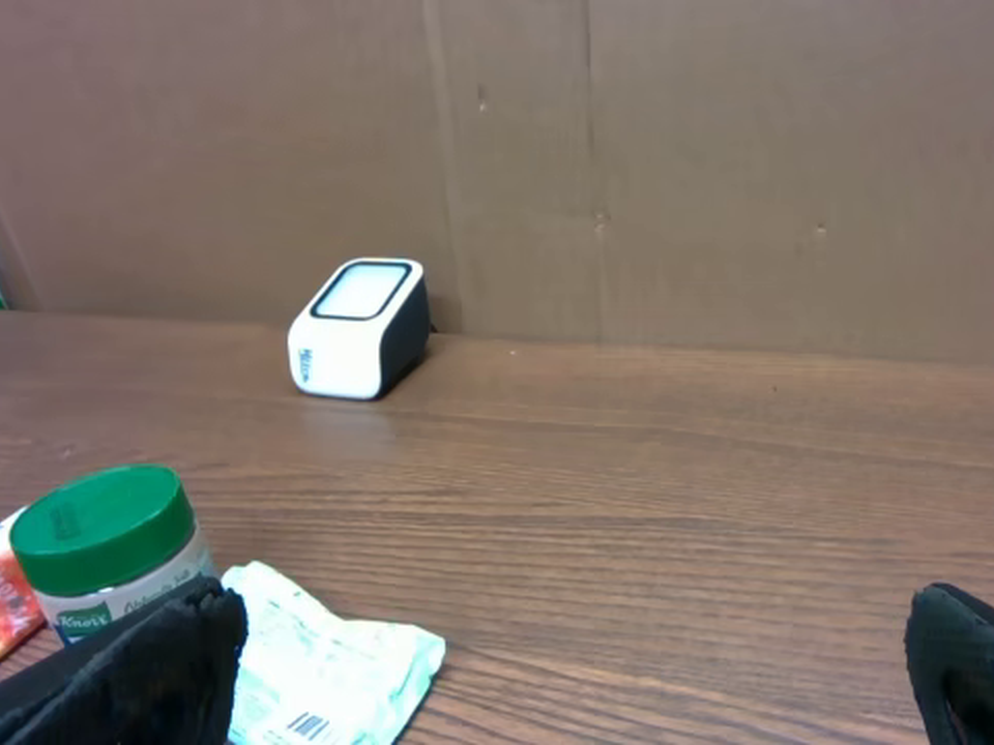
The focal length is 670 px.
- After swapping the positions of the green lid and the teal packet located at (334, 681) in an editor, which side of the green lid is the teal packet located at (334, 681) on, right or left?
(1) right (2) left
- (2)
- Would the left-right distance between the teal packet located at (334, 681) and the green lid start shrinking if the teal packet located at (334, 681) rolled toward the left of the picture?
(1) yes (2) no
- (1)
